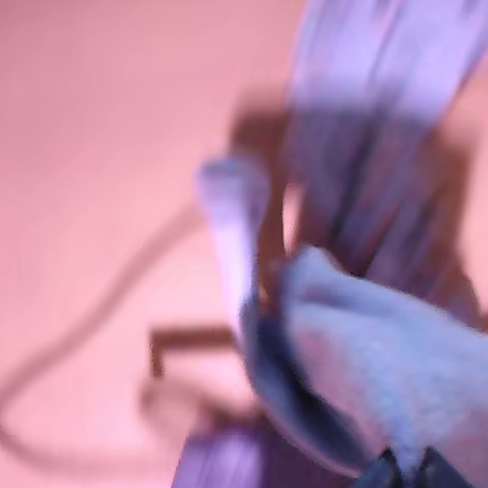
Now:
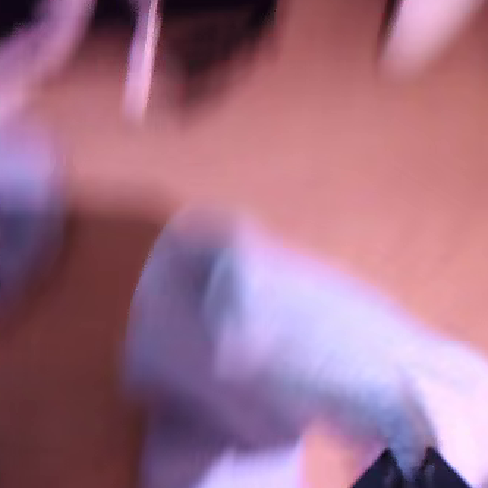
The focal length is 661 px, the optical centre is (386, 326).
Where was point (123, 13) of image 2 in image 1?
out of view
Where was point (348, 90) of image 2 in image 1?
out of view
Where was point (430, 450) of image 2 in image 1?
on the gripper
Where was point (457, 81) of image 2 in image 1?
out of view
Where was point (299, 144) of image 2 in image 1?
out of view
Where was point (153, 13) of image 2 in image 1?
out of view
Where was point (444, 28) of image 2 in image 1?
out of view
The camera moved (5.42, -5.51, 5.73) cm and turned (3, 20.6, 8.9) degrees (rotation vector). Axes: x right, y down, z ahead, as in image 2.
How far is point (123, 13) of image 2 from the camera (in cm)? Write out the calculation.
Same point in image 1: out of view, so can't triangulate
Estimated depth ≈ 32.3 cm
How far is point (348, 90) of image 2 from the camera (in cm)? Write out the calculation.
Same point in image 1: out of view, so can't triangulate
Estimated depth ≈ 36.8 cm
